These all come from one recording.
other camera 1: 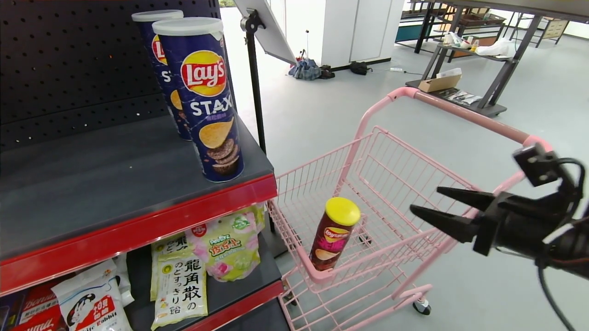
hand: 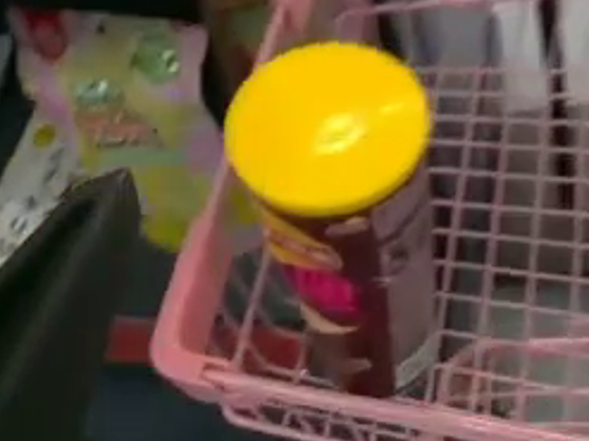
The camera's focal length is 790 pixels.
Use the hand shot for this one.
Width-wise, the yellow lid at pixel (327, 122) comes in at 71 mm.
